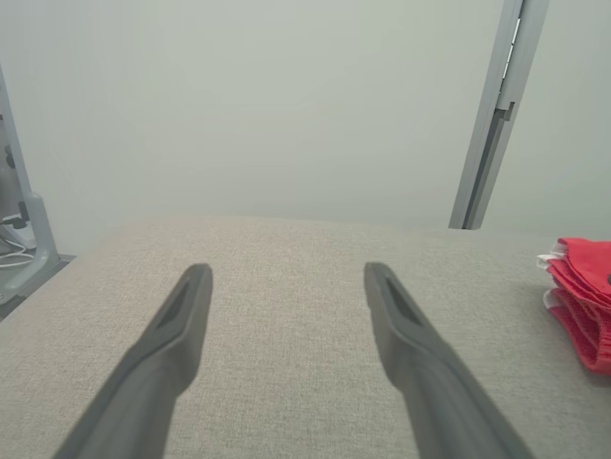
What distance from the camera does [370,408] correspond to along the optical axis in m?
0.239

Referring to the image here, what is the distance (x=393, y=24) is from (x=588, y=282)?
0.509 metres

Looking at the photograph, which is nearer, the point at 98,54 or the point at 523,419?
the point at 523,419

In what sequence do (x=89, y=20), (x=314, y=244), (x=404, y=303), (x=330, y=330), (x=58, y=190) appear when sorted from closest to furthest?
(x=404, y=303), (x=330, y=330), (x=314, y=244), (x=89, y=20), (x=58, y=190)

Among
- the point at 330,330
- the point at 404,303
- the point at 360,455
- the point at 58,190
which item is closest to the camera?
the point at 404,303

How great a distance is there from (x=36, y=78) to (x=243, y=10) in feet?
1.284

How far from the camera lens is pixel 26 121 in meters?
0.699

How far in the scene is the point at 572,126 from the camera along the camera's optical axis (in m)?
0.683

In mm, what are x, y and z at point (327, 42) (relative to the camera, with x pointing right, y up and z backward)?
(37, 312, -639)

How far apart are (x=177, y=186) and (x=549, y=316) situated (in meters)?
0.666

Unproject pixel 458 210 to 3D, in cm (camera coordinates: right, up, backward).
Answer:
(30.1, 3.7, -77.1)

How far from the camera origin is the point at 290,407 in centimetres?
23.7

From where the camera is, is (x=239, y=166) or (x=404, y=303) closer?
(x=404, y=303)

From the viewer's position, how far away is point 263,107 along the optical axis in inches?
27.29

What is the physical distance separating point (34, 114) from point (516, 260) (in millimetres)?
819

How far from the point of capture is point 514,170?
0.730 metres

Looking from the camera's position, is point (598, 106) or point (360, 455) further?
point (598, 106)

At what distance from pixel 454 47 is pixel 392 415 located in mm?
609

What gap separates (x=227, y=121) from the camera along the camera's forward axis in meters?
0.707

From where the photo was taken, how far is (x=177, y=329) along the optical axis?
7.8 centimetres

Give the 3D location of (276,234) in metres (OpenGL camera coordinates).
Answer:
(-0.034, -0.007, -0.453)

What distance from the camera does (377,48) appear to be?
643 millimetres

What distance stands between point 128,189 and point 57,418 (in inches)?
24.55
